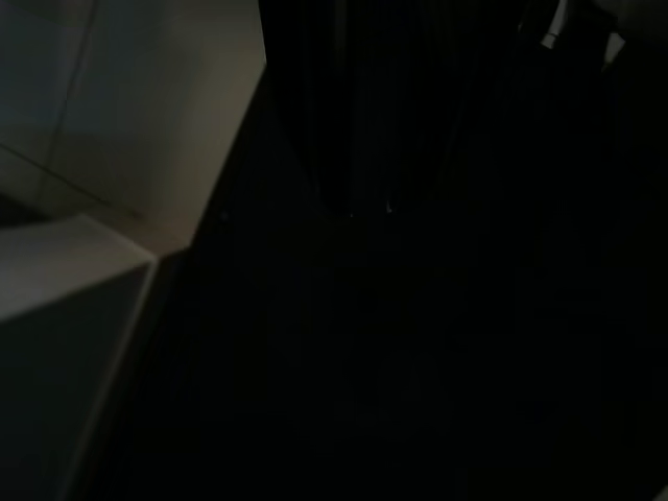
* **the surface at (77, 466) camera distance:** 557 mm
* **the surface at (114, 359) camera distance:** 533 mm
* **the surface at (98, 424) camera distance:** 562 mm
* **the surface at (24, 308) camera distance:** 346 mm
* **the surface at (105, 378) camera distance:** 530 mm
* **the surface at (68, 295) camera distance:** 394 mm
